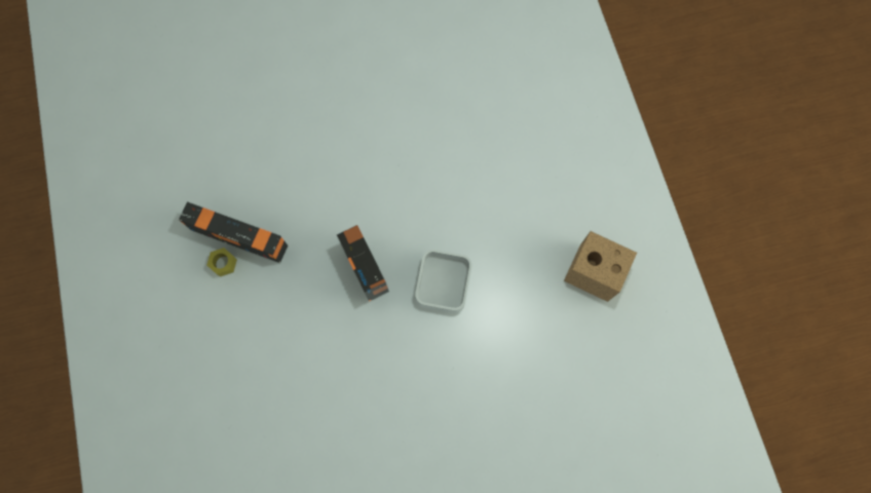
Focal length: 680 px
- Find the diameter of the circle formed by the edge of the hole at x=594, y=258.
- 0.019 m
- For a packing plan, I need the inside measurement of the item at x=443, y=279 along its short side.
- 0.059 m
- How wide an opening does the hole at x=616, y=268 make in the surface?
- 0.013 m
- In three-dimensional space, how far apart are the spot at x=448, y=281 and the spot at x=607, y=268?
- 0.206 m
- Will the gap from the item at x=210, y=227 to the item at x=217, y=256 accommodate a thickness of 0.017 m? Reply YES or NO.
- NO
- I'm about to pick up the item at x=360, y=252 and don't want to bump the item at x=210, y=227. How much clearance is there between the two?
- 0.073 m
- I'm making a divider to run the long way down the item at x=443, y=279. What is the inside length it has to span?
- 0.068 m
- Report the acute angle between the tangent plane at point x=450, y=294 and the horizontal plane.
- 0°
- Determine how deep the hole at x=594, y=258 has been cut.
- 0.035 m
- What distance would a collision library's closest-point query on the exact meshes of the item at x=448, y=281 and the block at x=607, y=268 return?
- 0.123 m
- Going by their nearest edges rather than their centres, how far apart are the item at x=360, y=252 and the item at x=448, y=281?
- 0.036 m
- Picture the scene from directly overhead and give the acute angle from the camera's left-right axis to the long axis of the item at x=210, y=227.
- 20°
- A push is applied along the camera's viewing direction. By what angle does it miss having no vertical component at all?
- 74°
